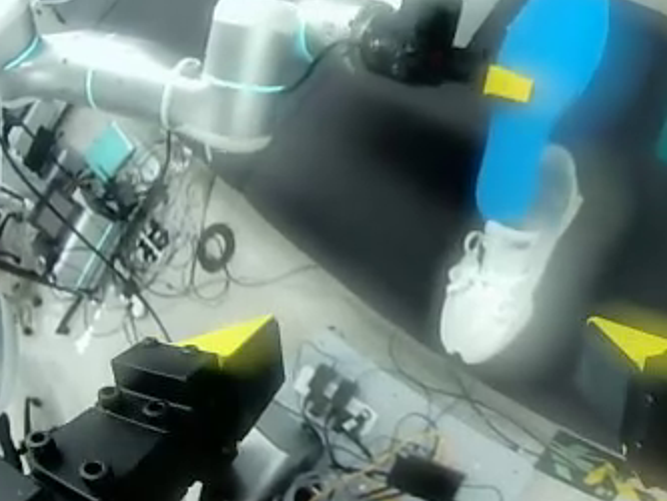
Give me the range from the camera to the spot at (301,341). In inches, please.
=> Roughly 58.0 in from the viewpoint.
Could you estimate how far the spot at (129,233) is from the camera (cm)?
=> It's roughly 192.1 cm from the lens.
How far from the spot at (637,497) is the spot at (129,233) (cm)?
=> About 229.4 cm.
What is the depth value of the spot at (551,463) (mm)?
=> Its depth is about 1043 mm.
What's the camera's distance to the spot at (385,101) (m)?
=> Roughly 0.682 m.
